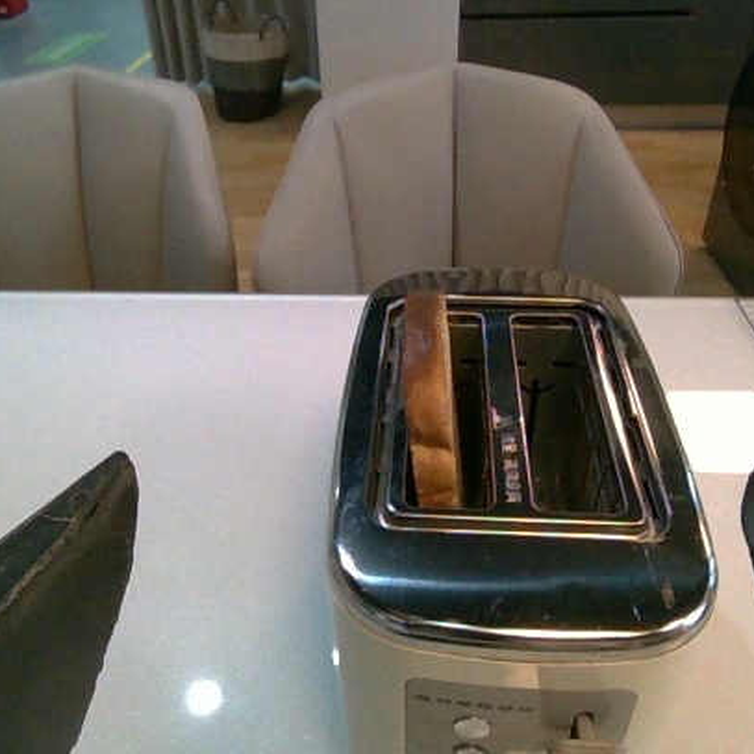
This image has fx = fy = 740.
**Where is the toaster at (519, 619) relative to my fingertips, in my own frame? Say it as you would aloud.**
right by two inches; down by six inches; forward by four inches

**How far am I from the bread, measured at the fingertips? Say it as you would aloud.**
eight inches

